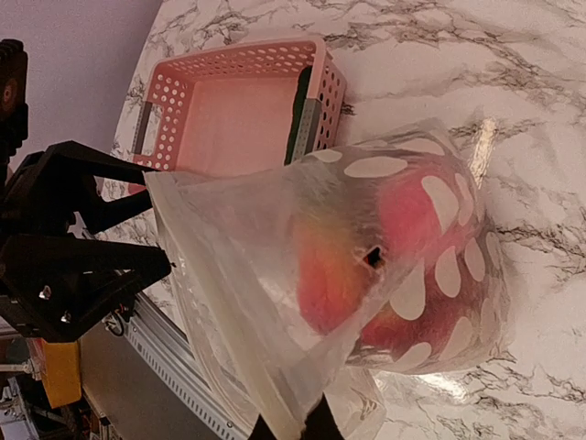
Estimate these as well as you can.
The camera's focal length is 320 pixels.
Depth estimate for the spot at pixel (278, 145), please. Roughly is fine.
38 cm.
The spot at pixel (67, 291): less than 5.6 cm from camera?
No.
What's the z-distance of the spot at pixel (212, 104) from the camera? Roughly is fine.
45 cm.
